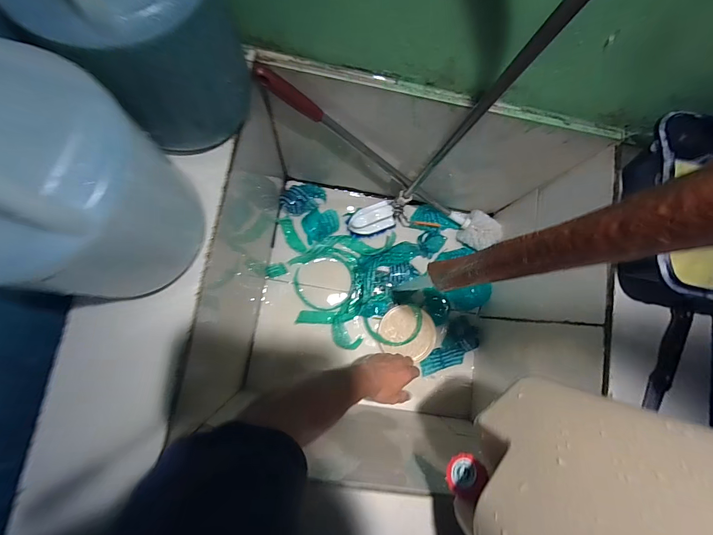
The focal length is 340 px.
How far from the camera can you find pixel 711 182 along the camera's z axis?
0.407ft

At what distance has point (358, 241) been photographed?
2.561 ft

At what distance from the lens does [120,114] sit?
9.08 inches

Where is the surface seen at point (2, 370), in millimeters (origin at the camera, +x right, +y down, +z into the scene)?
(-367, 107, 354)

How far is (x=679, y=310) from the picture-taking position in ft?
1.384

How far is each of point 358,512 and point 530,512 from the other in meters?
0.201

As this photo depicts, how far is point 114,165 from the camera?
21.7 centimetres

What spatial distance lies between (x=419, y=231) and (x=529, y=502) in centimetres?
60.6

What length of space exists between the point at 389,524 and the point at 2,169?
16.78 inches

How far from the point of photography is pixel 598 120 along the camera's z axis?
0.452 m

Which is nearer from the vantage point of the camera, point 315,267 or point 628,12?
point 628,12

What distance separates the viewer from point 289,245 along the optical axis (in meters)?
0.759

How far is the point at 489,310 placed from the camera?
0.755 m

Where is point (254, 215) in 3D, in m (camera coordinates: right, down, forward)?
(-0.220, -0.111, 0.736)

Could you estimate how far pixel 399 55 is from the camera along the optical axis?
1.318 feet

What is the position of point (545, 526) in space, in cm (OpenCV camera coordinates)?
(11.5, 15.8, 20.9)

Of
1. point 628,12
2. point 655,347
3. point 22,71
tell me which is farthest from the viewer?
point 655,347

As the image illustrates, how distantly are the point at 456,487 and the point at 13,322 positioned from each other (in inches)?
18.84

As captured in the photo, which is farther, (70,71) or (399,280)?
(399,280)

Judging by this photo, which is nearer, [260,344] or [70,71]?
[70,71]

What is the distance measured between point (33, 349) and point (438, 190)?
70.9 centimetres

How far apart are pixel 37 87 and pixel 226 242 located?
550mm

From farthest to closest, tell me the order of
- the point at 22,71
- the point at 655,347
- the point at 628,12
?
the point at 655,347 → the point at 628,12 → the point at 22,71
